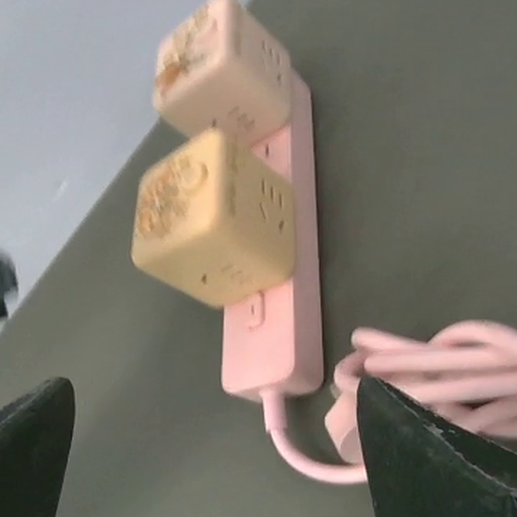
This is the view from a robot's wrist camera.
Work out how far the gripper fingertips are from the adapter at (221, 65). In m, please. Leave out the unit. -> 0.193
